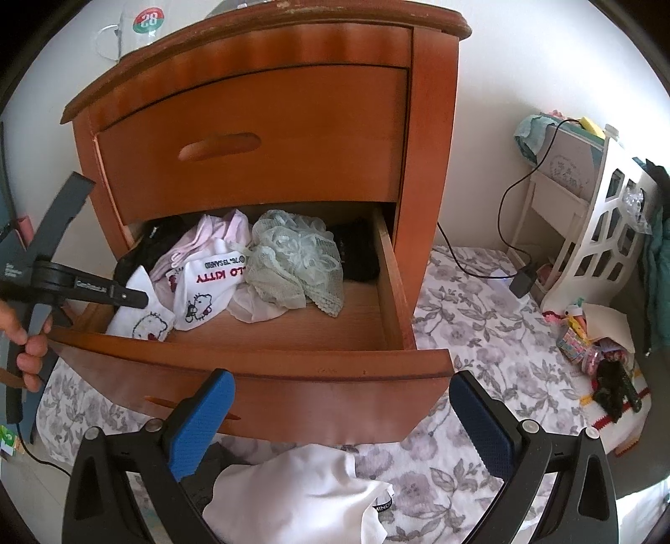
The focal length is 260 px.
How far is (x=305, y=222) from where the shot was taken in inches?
12.71

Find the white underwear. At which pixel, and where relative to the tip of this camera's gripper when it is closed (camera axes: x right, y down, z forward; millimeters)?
(145, 324), offset (-217, -3, 97)

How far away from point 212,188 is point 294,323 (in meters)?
0.18

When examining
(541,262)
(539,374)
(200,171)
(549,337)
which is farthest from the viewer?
(541,262)

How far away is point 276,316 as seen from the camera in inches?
10.74

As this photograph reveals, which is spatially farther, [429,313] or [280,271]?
[429,313]

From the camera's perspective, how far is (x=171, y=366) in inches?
4.87

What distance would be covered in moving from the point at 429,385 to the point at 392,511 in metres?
0.27

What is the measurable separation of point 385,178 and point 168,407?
0.31 metres

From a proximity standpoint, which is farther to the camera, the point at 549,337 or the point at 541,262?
the point at 541,262

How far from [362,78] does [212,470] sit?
0.48 metres

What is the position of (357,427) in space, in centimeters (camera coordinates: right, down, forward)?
(1.4, 10.0, 17.6)

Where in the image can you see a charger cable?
(521, 285)

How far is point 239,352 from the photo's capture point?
0.13 metres

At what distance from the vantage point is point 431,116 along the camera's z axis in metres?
0.19

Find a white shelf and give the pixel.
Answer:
(603,234)

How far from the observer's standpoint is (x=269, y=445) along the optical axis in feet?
1.04

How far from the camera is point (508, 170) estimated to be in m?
0.52

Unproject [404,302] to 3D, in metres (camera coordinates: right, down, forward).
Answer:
(0.054, 0.006, 0.207)

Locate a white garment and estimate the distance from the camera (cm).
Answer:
(302,490), 21.9 cm

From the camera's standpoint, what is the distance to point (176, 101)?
167mm
